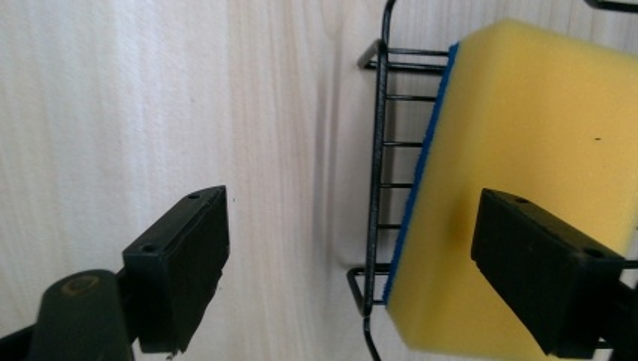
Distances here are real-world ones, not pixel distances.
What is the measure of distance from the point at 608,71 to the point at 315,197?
12.1 cm

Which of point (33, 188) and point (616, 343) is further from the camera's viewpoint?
point (33, 188)

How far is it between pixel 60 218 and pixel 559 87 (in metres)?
0.210

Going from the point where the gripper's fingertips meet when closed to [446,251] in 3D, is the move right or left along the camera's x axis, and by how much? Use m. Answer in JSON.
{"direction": "right", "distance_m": 0.034}

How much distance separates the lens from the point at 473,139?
10.4cm

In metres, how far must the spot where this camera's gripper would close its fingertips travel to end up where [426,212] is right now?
0.032

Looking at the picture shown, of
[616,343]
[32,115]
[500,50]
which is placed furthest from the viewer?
[32,115]

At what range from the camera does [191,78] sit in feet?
0.496

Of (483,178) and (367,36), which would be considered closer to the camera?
(483,178)

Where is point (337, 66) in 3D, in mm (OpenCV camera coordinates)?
(9, -54, 157)

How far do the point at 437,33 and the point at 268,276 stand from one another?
14.9 cm

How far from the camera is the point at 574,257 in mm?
60

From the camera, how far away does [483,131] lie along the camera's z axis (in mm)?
102

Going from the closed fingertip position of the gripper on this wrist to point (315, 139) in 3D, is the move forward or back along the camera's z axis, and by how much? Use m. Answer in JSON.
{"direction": "forward", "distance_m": 0.050}

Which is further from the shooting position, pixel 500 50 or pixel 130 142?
pixel 130 142

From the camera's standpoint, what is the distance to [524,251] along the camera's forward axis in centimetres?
7.2

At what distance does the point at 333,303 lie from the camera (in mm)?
180

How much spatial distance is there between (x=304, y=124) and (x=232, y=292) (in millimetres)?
96

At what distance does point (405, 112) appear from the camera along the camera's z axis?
0.165 metres

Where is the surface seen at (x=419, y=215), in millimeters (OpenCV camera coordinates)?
(38, 14, 125)

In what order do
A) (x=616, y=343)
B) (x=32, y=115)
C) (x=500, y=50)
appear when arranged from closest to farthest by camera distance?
(x=616, y=343) < (x=500, y=50) < (x=32, y=115)

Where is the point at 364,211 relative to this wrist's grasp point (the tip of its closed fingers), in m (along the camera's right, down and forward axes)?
(0.016, 0.010, 0.060)

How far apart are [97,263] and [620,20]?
0.961ft

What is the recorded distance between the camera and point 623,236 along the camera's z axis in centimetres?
11.2

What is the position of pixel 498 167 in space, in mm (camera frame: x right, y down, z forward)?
(57, -4, 103)

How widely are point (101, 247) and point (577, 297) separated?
0.185m

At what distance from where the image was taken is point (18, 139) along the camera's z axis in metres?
0.147
